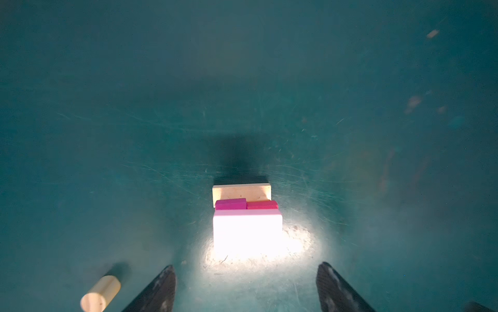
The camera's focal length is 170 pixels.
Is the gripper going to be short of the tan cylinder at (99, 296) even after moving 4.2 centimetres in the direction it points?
yes
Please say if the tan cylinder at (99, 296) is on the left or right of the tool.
left
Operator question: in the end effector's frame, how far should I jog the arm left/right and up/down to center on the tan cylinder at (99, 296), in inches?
7.4 to the left and 5.8 down
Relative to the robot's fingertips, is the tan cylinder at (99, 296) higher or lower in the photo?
lower
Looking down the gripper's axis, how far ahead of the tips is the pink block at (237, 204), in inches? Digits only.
3.2
